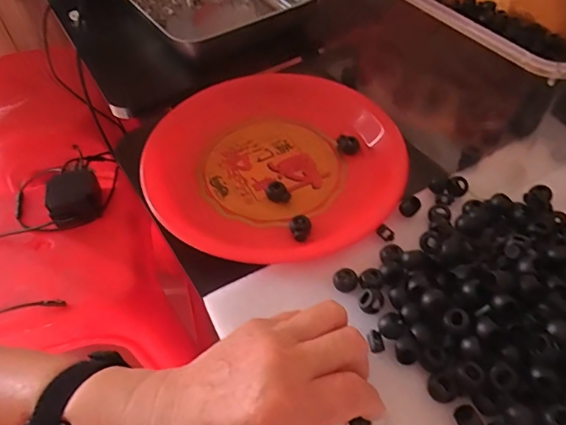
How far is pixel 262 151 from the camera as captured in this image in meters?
0.438

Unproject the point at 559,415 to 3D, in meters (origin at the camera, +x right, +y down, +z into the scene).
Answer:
(0.155, 0.114, 0.253)

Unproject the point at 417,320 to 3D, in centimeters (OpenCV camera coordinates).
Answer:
(9.0, 7.2, 30.3)

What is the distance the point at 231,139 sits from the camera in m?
0.452

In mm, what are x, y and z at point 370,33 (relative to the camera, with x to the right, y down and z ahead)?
(103, -211, 533)

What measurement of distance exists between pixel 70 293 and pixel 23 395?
42.9 centimetres

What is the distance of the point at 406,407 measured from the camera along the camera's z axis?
0.930ft

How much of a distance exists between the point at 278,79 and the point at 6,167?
701mm

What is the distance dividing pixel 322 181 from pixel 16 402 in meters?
0.279

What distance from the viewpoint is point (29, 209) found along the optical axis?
769mm

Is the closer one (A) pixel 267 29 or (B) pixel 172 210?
(B) pixel 172 210

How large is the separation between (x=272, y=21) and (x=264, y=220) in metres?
0.270

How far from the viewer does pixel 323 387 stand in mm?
230

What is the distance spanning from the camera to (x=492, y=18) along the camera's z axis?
542 mm

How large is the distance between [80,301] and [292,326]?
51.5 cm

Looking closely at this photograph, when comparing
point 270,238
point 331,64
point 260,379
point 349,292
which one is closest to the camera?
point 260,379

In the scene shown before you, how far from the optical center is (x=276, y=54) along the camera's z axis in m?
0.579

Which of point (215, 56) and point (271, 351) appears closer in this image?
point (271, 351)

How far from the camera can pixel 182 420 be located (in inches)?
8.91

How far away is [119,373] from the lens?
26.4 centimetres

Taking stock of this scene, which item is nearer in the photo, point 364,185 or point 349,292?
point 349,292

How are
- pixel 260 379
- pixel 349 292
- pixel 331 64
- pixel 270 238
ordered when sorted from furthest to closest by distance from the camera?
pixel 331 64 → pixel 270 238 → pixel 349 292 → pixel 260 379

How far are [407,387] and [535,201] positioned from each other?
189 millimetres
